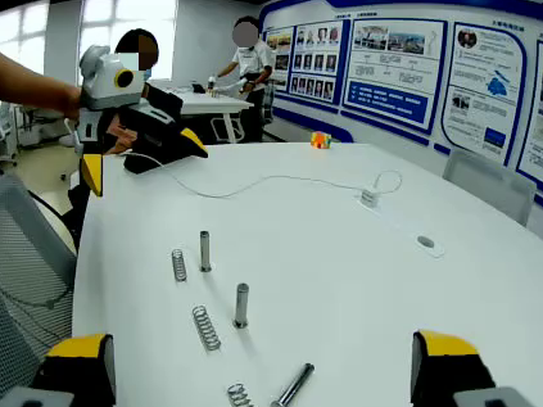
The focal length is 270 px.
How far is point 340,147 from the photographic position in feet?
3.682

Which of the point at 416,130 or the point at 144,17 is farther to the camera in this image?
the point at 144,17

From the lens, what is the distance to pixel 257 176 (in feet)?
2.235

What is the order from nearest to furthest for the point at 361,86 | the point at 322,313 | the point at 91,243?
the point at 322,313 < the point at 91,243 < the point at 361,86

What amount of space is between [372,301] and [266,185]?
381 mm

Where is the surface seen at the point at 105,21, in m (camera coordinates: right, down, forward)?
(-2.705, -3.057, 3.105)

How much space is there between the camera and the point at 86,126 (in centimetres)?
26.4

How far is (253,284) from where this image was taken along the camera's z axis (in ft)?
1.106

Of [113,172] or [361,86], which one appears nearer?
[113,172]

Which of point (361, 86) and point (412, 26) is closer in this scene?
point (412, 26)

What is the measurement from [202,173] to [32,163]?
3795 millimetres

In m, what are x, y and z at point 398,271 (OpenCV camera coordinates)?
(0.202, 0.107, 0.388)

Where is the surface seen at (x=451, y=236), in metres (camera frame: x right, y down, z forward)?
(0.408, 0.073, 0.515)

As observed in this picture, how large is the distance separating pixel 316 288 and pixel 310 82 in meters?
3.486

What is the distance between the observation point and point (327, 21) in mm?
2776

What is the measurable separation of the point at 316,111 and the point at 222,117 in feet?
4.669

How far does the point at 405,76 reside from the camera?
209.0 centimetres

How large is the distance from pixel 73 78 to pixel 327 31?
4002 millimetres

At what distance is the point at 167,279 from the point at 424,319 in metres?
0.344

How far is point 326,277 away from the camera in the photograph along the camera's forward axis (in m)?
0.364

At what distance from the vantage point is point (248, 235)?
1.430 feet

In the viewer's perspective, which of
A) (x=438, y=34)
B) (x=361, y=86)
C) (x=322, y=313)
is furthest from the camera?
(x=361, y=86)

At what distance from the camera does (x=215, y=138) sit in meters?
2.591
